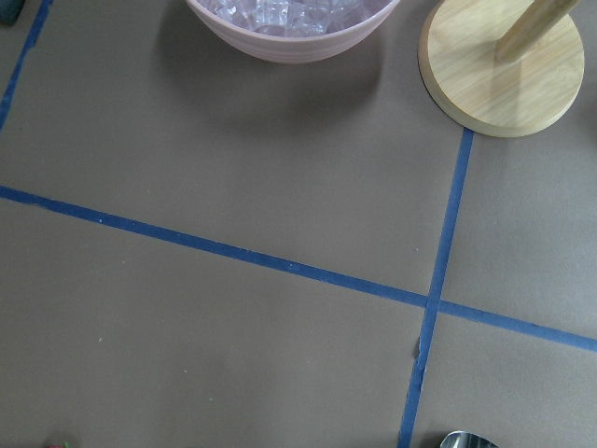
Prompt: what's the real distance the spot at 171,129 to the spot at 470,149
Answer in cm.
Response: They're about 26.3 centimetres apart.

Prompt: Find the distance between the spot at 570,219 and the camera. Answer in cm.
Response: I'd estimate 37.4 centimetres.

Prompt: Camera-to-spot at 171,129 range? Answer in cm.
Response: Roughly 37.5 centimetres from the viewpoint.

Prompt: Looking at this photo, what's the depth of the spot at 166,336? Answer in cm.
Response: 34.8 centimetres, roughly.

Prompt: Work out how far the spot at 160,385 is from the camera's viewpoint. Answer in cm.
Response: Roughly 34.2 centimetres.

